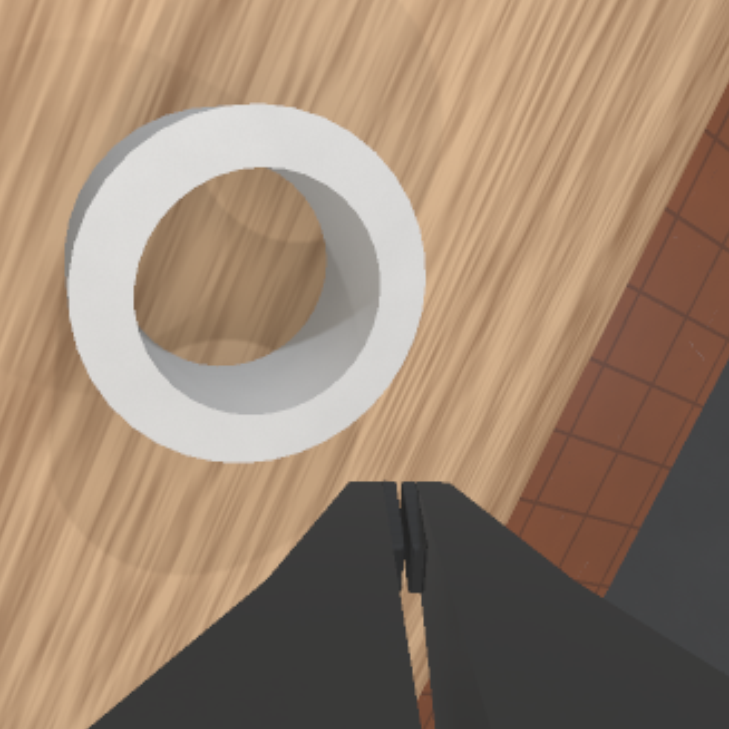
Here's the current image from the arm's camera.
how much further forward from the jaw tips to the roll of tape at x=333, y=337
Approx. 12.8 centimeters.
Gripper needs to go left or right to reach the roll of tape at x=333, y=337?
Going by the photo, left.
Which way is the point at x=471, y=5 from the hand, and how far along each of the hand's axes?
The move is 3.9 centimeters to the right, 9.4 centimeters up and 18.2 centimeters forward.
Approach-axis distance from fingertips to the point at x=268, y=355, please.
The point at x=268, y=355: 14.4 centimeters.
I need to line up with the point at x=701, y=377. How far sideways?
19.0 centimeters to the right or so.
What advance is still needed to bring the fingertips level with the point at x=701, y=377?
About 24.0 centimeters, forward only.
